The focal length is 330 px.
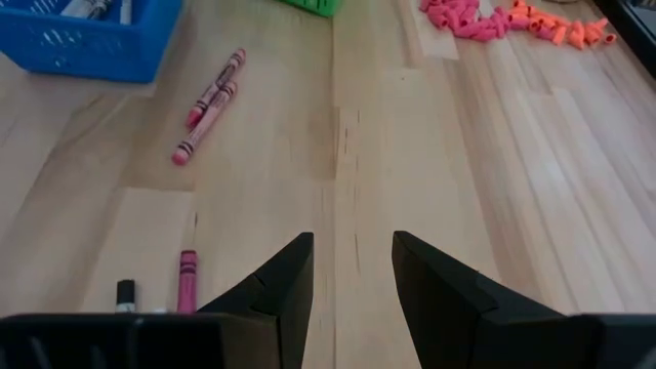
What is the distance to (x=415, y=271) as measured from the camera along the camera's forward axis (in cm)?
8.5

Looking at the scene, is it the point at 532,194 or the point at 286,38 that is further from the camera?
the point at 286,38

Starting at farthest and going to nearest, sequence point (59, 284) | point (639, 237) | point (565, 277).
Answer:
1. point (639, 237)
2. point (565, 277)
3. point (59, 284)

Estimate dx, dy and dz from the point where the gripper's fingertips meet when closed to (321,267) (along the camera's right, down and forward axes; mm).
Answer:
(-13, 30, 91)

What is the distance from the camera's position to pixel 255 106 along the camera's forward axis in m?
0.259

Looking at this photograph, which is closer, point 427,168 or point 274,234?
point 274,234

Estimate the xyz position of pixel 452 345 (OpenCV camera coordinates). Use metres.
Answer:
(0.026, 0.033, 0.067)

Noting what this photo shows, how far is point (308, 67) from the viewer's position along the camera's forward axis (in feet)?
0.963

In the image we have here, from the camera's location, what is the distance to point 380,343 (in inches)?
7.18

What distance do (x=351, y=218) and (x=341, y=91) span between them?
0.120m

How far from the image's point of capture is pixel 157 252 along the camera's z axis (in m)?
0.188

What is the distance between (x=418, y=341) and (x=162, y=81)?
0.844 feet

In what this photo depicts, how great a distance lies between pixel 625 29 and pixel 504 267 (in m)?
0.421

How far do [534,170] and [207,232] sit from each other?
25.9 cm

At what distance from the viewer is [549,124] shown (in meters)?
0.310

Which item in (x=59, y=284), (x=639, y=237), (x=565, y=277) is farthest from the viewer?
(x=639, y=237)

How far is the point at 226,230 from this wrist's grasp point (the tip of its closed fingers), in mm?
117

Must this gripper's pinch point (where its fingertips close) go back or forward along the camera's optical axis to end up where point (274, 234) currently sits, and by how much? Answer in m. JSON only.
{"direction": "forward", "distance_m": 0.097}

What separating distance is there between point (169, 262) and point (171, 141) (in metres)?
0.087

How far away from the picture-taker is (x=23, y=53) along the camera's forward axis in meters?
0.223

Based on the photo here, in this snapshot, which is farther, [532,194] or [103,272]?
[532,194]

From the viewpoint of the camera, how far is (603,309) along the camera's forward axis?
0.713ft

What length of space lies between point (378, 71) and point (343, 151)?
4.12 inches

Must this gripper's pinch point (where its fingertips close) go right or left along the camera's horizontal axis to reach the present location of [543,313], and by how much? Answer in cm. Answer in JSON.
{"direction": "right", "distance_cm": 2.7}

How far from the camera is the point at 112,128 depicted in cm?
22.6

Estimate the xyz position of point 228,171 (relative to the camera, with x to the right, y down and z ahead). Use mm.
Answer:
(-65, -10, 224)

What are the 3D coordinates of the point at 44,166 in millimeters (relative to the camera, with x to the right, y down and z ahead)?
(-173, -12, 203)
